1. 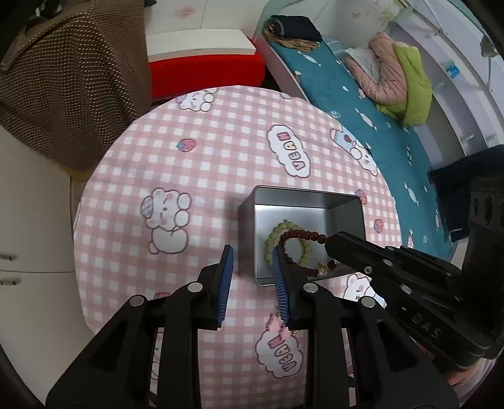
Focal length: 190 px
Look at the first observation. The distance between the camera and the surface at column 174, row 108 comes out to 25.5 cm.
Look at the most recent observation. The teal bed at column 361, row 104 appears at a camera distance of 91.8 cm.
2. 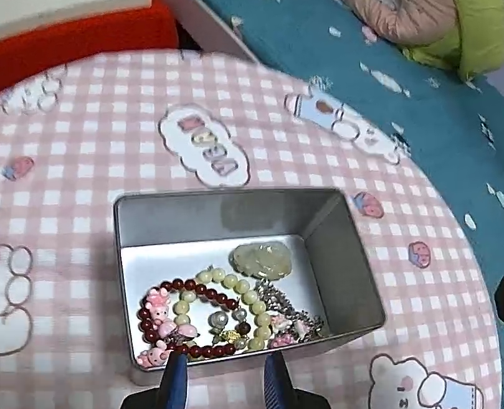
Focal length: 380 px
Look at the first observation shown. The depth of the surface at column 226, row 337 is 19.1 cm.
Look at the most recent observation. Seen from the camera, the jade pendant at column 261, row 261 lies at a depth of 26.6 cm.
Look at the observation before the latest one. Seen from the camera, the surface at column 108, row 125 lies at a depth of 45.3 cm.
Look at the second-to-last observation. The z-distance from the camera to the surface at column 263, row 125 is 28.9 cm.
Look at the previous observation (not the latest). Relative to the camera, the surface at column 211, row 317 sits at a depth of 6.6 cm.
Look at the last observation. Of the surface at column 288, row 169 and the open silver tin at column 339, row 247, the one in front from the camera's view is the open silver tin at column 339, row 247.
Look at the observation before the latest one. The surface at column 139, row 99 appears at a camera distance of 53.7 cm.
